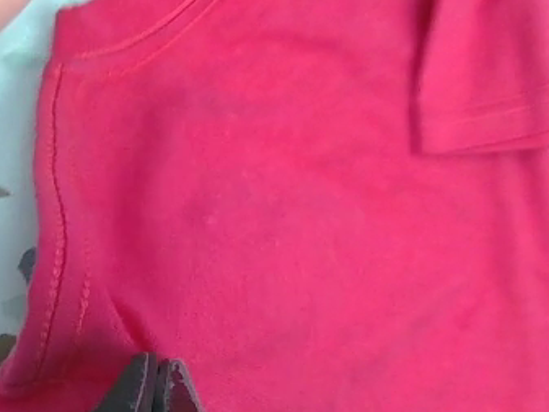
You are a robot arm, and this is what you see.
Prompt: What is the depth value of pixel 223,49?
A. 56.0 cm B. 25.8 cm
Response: B. 25.8 cm

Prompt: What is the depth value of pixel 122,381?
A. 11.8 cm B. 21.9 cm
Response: A. 11.8 cm

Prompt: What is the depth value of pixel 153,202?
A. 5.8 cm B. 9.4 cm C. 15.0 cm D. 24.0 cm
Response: D. 24.0 cm

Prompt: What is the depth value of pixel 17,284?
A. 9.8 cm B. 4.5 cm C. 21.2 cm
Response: C. 21.2 cm

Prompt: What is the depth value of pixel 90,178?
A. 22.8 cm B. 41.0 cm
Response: A. 22.8 cm

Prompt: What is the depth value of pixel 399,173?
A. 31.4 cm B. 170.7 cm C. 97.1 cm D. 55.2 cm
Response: A. 31.4 cm

